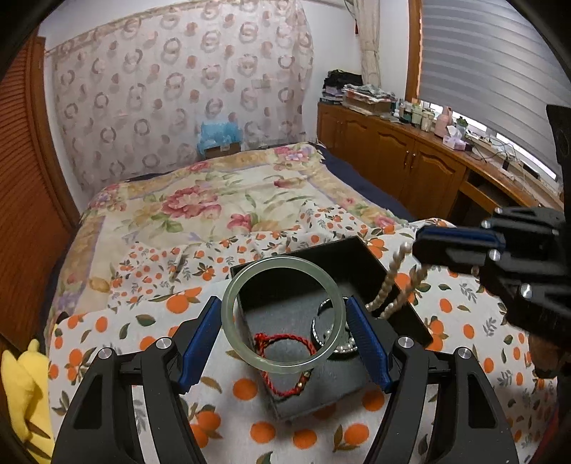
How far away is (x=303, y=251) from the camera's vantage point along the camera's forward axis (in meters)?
0.197

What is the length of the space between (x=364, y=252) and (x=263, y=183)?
859 millimetres

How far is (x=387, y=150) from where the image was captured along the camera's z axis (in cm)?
134.0

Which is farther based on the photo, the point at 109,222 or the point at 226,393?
the point at 109,222

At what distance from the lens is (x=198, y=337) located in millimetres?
81

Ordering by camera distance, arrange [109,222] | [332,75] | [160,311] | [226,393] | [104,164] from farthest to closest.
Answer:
[332,75] → [104,164] → [109,222] → [160,311] → [226,393]

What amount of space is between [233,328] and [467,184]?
52.29 inches

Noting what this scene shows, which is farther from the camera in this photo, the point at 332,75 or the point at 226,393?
the point at 332,75

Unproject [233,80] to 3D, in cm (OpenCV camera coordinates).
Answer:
(-43.3, -134.9, 142.7)

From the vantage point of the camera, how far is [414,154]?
1.145 metres

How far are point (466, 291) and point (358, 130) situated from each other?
165.9 cm

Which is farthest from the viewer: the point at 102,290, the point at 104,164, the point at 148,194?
the point at 104,164

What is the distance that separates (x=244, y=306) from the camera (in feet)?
0.668

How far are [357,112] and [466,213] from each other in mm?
1130

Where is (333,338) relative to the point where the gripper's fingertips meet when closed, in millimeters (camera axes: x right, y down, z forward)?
(27, 18, -18)

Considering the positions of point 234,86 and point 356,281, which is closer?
point 356,281

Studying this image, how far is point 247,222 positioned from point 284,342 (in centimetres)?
61.5

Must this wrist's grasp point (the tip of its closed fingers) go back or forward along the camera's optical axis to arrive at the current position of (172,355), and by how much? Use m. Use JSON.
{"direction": "back", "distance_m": 0.063}

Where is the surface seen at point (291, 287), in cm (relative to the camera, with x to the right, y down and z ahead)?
(0.6, 4.3, 21.2)

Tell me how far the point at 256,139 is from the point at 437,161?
58.96 inches

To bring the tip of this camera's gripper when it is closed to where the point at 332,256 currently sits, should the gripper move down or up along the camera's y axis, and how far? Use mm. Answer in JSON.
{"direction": "up", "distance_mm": 22}

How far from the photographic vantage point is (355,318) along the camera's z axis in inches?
4.01

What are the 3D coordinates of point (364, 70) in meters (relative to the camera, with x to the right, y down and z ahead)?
(0.717, -1.563, 1.444)

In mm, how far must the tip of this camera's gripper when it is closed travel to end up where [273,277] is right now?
68

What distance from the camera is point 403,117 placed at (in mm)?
1328

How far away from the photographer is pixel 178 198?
0.908 m

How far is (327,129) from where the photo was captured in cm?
190.1
